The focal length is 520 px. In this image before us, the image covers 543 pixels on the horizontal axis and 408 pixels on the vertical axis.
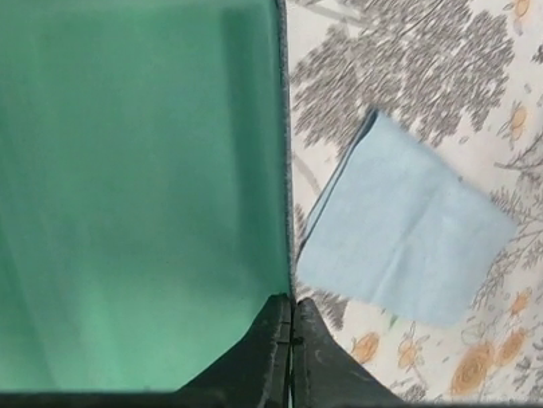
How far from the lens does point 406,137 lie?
0.214m

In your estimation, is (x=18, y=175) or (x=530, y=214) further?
(x=530, y=214)

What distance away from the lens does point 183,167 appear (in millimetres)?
143

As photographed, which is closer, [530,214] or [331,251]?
[331,251]

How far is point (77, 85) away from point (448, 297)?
21.7cm

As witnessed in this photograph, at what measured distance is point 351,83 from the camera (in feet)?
0.622

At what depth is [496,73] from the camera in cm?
23.3

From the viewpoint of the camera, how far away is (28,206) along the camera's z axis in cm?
14.0

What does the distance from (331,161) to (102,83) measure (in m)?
0.091

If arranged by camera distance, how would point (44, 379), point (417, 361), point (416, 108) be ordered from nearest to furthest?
1. point (44, 379)
2. point (416, 108)
3. point (417, 361)

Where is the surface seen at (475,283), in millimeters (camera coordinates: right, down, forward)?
(115, 45, 286)

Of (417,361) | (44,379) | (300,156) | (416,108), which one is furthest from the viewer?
(417,361)

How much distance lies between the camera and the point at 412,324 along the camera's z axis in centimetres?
26.5

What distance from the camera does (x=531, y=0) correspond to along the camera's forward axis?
0.751 ft

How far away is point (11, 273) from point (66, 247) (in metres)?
0.016

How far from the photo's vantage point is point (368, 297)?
0.236 meters

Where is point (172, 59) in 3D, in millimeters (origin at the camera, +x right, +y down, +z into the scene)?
(-24, -35, 133)

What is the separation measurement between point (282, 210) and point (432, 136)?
0.109m

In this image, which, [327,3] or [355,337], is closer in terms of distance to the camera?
[327,3]

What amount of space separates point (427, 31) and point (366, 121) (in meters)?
0.042

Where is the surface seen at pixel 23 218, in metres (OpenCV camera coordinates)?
(-0.065, 0.004, 0.141)

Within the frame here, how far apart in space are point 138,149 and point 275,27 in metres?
0.047

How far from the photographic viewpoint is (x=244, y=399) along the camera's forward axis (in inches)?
2.99
